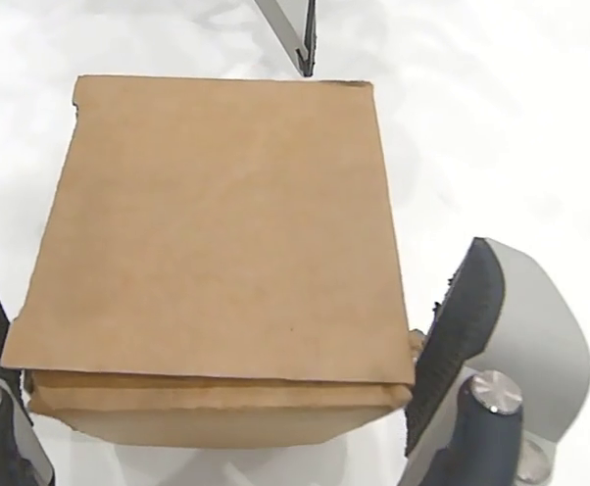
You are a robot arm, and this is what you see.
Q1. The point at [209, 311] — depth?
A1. 0.094 m.

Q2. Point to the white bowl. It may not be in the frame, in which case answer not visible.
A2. not visible

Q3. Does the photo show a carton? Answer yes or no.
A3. Yes.

